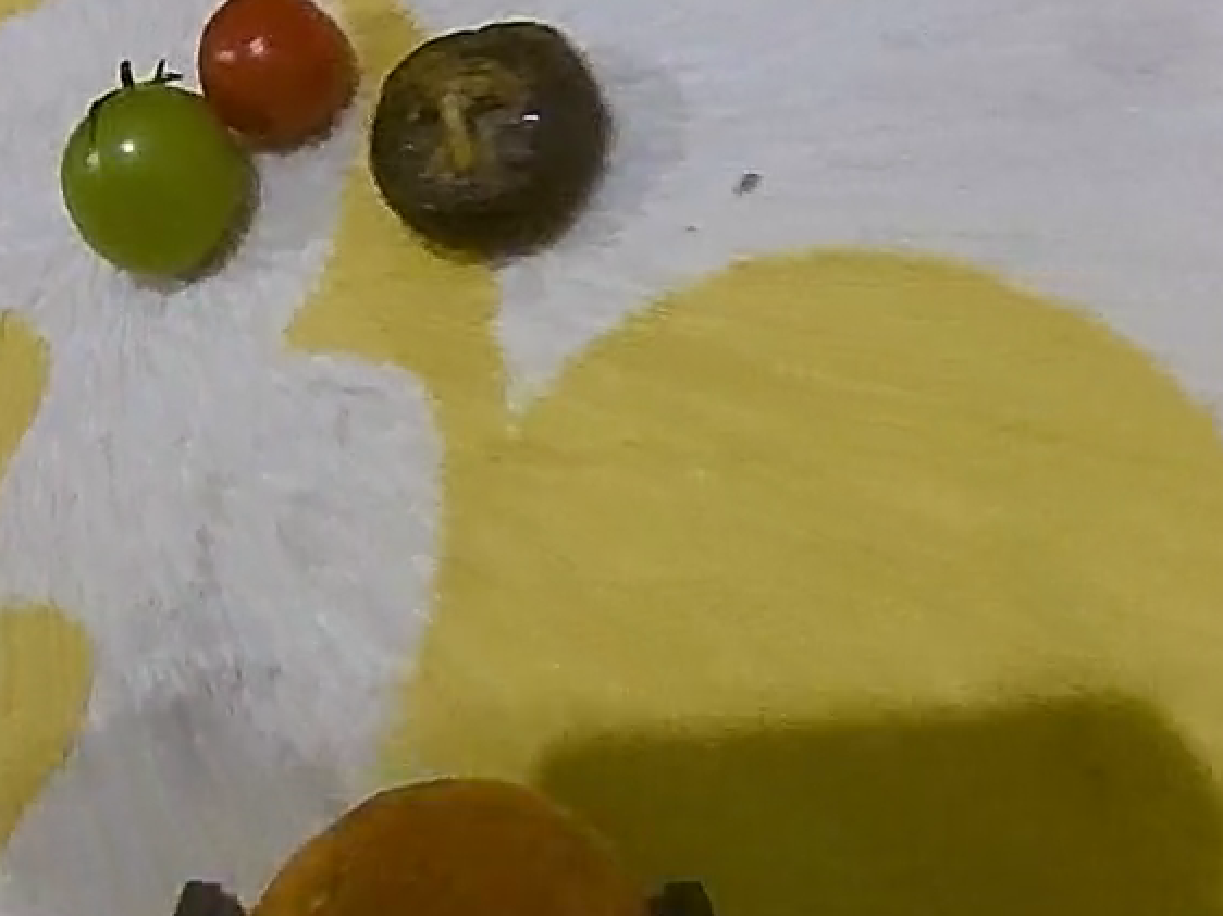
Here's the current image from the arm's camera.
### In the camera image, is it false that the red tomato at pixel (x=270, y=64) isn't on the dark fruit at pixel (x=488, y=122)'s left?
yes

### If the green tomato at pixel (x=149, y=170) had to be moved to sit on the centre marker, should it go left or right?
right

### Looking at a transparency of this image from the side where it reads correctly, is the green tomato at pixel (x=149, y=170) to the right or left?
left

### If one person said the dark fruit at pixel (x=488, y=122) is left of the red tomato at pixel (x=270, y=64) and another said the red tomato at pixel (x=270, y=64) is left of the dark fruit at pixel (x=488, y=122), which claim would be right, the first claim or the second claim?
the second claim

